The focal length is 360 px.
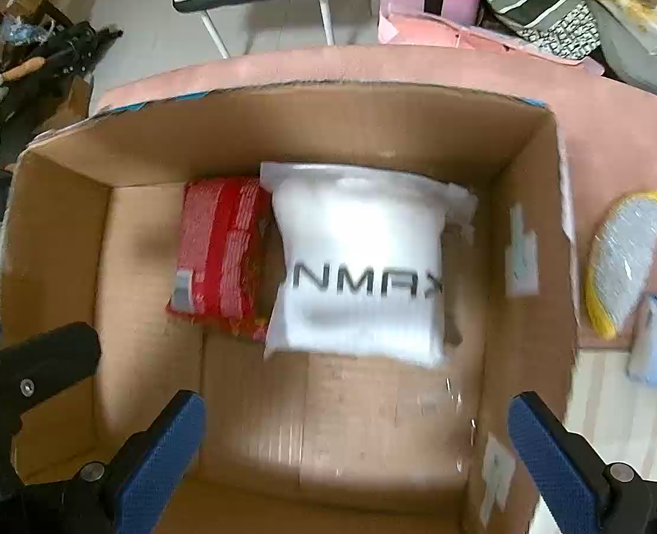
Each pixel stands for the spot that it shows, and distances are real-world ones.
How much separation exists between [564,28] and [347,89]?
80.4cm

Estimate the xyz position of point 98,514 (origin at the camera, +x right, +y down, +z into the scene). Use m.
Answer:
(-0.048, 0.048, 0.049)

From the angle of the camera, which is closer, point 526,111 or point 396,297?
point 526,111

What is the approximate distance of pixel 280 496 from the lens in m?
0.232

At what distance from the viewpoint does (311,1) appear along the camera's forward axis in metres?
1.118

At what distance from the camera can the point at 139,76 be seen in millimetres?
1217

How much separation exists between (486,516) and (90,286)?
0.348 meters

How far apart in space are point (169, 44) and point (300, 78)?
1.389 m

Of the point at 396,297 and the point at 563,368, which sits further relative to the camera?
the point at 396,297

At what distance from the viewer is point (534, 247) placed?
15.6cm

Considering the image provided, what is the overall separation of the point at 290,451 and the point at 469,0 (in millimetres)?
882

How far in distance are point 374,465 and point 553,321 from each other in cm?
16.2

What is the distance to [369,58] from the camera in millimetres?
265

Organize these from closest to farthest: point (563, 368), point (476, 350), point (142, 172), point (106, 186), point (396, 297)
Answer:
point (563, 368), point (396, 297), point (476, 350), point (142, 172), point (106, 186)

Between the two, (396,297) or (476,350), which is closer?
(396,297)

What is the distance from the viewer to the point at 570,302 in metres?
0.120

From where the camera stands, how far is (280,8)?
113.4cm

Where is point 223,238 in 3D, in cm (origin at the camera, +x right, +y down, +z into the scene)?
(-6.7, -1.9, 22.7)

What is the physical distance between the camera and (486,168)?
20.4 centimetres

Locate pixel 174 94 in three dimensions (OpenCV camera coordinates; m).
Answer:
(-0.148, -0.165, 0.296)

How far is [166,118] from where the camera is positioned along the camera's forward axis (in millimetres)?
174

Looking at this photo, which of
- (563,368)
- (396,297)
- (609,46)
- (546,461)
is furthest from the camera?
(609,46)

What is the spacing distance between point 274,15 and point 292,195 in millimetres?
1324
